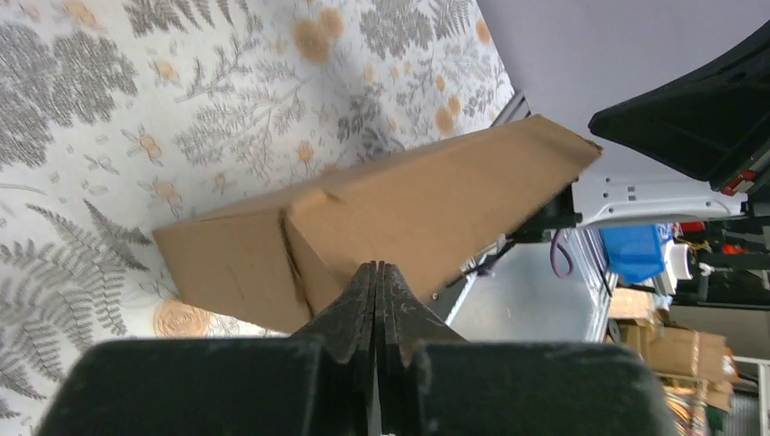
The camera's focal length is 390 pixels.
- With sorted(objs, key=lambda o: -o.x), would the floral cloth near (185, 104) appear before or after a detection at the image's centre column?
1: after 2: before
- 1
- Which side of the image, right or left, is farther from the floral cloth near (185, 104)?
1: left 2: right
- 2
